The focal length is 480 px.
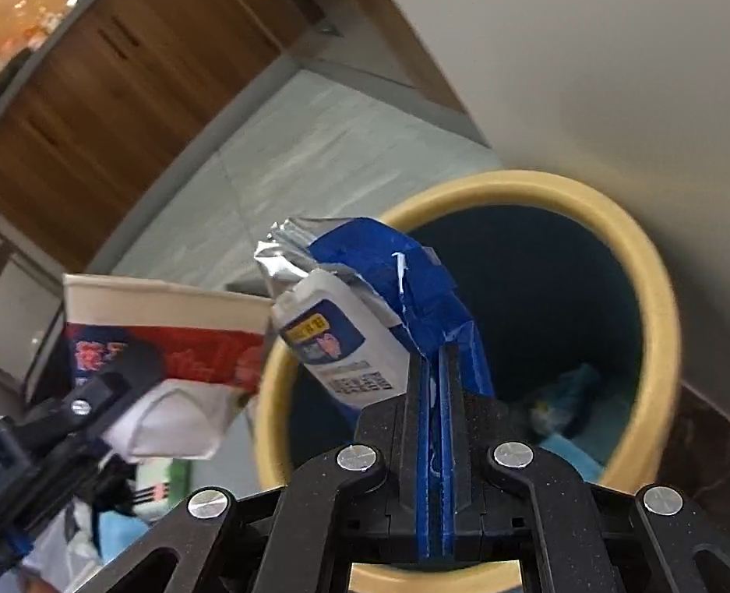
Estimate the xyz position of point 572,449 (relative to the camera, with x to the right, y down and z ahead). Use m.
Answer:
(0.175, 0.138, 0.377)

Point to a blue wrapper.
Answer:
[373,298]

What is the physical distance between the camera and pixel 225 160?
155.5 cm

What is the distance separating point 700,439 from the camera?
334 mm

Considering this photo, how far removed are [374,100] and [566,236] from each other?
952mm

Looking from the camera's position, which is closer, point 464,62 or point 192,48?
point 464,62

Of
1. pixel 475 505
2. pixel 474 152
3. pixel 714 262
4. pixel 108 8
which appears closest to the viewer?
pixel 475 505

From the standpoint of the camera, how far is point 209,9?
1.408 meters

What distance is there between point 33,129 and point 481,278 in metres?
1.749

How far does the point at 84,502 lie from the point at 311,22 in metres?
0.996

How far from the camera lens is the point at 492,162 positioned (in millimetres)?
708

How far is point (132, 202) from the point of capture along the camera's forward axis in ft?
5.499

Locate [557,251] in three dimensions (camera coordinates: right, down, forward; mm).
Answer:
(123, -28, 290)

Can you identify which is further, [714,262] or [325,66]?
[325,66]

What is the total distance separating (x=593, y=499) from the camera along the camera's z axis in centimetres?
6.2

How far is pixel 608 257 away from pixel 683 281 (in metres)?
0.055

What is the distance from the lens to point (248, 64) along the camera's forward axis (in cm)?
157.4

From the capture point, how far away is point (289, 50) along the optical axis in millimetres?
1500
